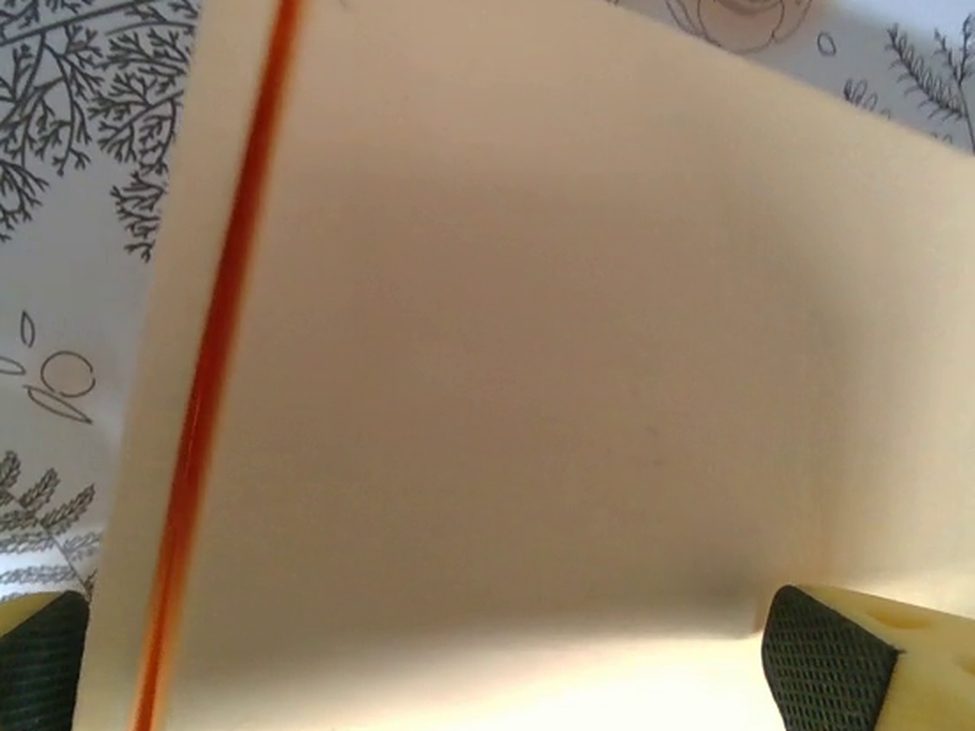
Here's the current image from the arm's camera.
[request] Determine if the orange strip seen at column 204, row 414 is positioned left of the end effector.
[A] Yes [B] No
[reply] [A] Yes
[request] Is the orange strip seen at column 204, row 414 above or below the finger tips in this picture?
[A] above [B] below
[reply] [A] above
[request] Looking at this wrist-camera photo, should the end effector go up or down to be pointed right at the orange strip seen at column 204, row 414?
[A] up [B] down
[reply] [A] up
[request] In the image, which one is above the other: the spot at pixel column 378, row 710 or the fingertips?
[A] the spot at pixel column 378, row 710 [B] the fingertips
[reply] [B] the fingertips
